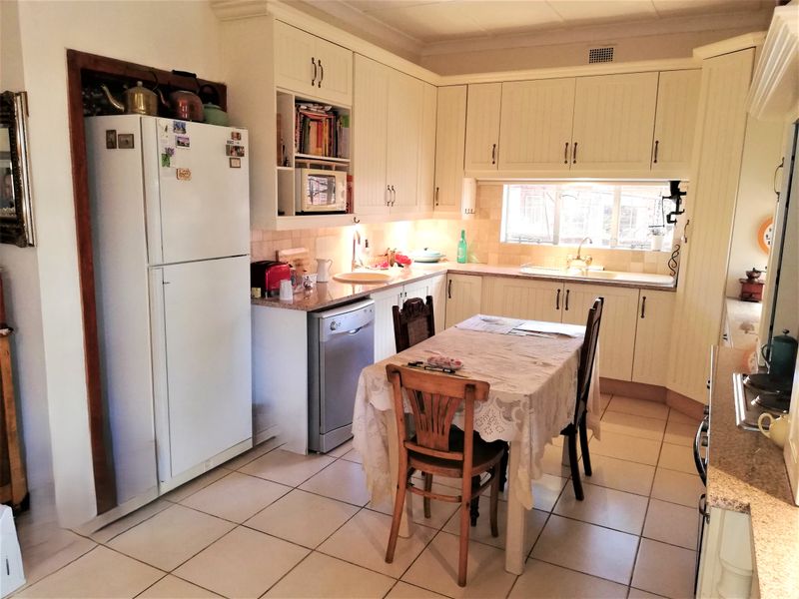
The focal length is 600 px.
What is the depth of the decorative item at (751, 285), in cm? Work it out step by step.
Opposite edges: (753, 267), (753, 302)
True size ≈ 22.6 cm
Size in the image = 302 - 267 = 35 px
Distance from the camera = focal length × true size / size in the image = 600 × 22.6 / 35 = 387.4 cm
